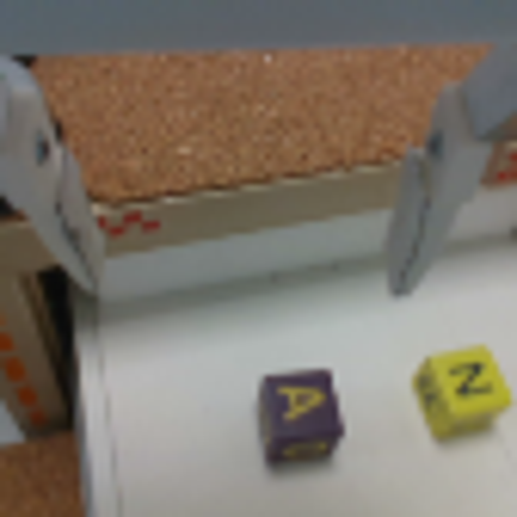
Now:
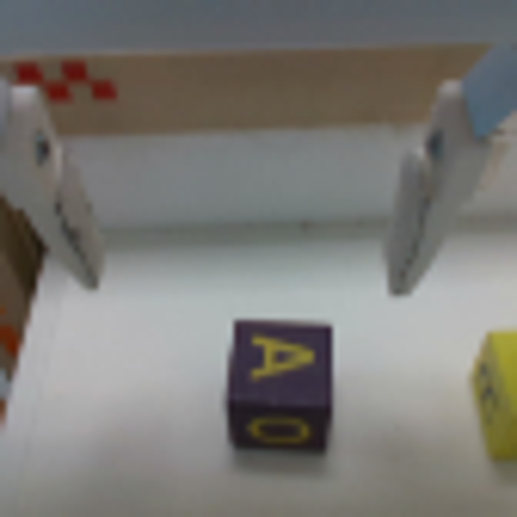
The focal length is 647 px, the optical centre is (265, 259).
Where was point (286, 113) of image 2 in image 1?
[281, 221]
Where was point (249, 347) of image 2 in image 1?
[278, 396]
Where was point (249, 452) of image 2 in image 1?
[278, 465]
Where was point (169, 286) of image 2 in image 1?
[184, 343]
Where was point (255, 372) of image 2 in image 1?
[286, 414]
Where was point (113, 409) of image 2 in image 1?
[171, 450]
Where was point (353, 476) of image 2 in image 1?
[351, 469]
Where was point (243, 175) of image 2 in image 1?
[235, 253]
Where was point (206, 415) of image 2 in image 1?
[240, 443]
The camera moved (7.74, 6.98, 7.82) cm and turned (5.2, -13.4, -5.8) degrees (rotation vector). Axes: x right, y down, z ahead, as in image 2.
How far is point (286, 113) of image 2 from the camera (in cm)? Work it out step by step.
In image 1: (281, 221)
Lens distortion: small
Corrected for the turn = (281, 221) rotated by (-5.2, 13.4, 5.8) degrees = (437, 289)
Disparity in y = 289 - 113 = 176 px
Pixels from centre = 289 - 259 = 30 px
Depth = (focal length · move down - pixels from centre · move ahead) / disparity = (647 · 6.98 - 30 · 7.82) / 176 = (4516.06 - 234.6) / 176 = 4281.46 / 176 = 24.3 cm
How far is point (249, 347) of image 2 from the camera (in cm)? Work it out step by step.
In image 1: (278, 396)
Lens distortion: small
Corrected for the turn = (278, 396) rotated by (-5.2, 13.4, 5.8) degrees = (417, 473)
Disparity in x = 417 - 249 = 168 px
Pixels from centre = 417 - 265 = 152 px
Depth = (focal length · move right - pixels from centre · move ahead) / disparity = (647 · 7.74 - 152 · 7.82) / 168 = (5007.78 - 1188.64) / 168 = 3819.14 / 168 = 22.7 cm
